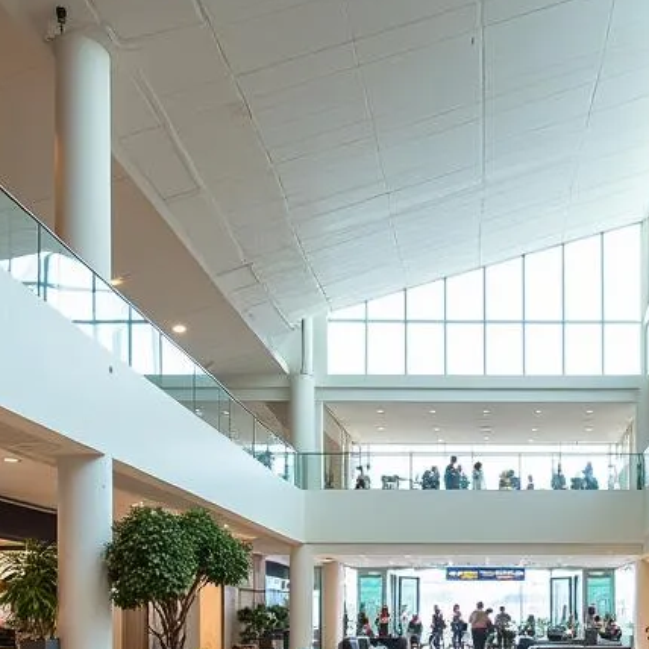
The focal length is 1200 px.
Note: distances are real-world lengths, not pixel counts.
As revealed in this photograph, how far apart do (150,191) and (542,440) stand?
22.9 metres

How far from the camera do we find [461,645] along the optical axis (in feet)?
104

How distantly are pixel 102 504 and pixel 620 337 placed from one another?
813 inches

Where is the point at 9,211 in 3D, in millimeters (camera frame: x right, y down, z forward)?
(-2515, -899, 10112)

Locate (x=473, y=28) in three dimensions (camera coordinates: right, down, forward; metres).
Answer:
(1.84, -3.61, 14.73)

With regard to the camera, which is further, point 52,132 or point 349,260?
point 349,260

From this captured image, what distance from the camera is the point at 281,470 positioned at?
2417 cm

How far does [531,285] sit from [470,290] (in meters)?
1.61

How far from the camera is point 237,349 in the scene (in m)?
25.8

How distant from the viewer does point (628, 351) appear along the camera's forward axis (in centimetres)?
3012

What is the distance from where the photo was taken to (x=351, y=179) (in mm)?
18649

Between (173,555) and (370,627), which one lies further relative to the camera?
(370,627)

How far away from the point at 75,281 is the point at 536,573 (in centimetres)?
3537

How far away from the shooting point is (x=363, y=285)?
88.9 ft

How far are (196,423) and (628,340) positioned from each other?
1675cm

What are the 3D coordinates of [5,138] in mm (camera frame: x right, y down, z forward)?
(-3390, -1976, 13494)

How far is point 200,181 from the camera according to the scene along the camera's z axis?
53.9ft

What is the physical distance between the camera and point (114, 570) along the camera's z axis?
12.0m

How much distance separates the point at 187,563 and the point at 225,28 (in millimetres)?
5509

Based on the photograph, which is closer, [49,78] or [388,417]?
[49,78]

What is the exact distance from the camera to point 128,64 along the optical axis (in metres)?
12.8

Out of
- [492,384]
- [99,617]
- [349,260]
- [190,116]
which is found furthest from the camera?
[492,384]

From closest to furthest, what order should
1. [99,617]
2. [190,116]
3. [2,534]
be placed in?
[99,617] < [190,116] < [2,534]
